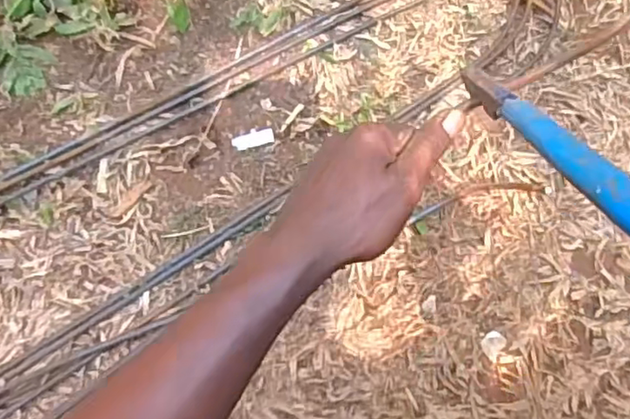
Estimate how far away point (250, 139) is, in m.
0.74
